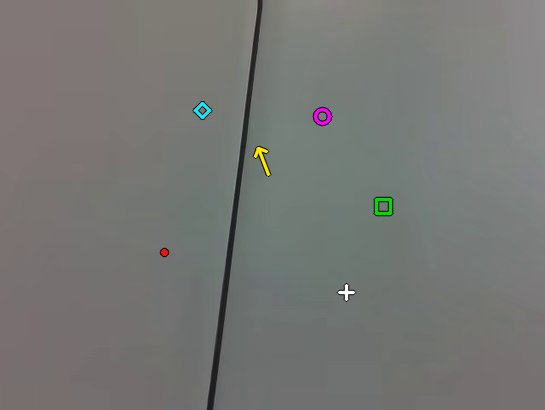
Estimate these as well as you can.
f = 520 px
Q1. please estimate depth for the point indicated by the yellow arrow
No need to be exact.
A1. about 433 millimeters

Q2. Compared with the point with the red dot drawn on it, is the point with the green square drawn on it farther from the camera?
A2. yes

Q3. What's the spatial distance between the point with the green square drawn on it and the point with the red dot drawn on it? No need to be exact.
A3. about 169 millimeters

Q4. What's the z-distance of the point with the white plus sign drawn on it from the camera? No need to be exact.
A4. about 380 millimeters

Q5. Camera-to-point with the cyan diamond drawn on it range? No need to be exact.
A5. about 402 millimeters

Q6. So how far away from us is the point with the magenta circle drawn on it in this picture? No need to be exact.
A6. about 433 millimeters

